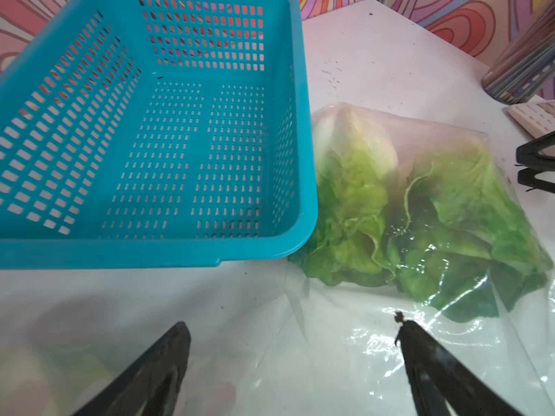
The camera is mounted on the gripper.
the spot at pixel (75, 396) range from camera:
0.199 metres
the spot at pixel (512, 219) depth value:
0.153 metres
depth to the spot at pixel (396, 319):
0.223 metres
